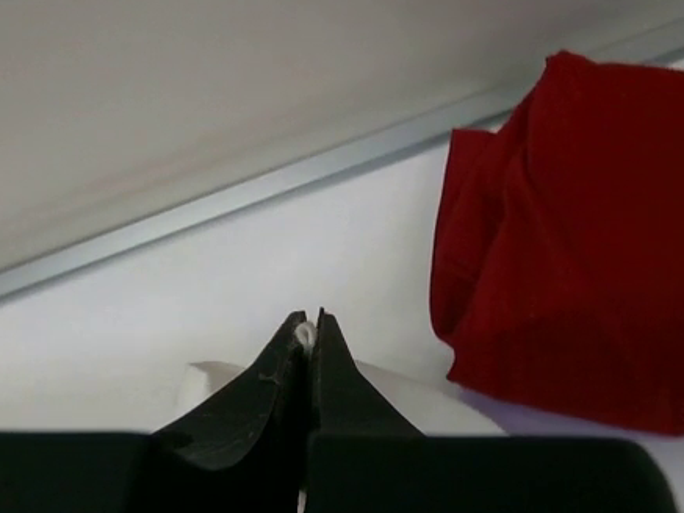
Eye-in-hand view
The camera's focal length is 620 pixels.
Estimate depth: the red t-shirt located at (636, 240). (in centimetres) 32 centimetres
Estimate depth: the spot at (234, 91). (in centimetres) 39 centimetres
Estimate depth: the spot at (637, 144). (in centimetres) 33 centimetres
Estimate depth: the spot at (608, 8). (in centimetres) 40 centimetres
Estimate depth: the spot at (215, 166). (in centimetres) 46 centimetres
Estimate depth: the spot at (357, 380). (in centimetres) 10 centimetres
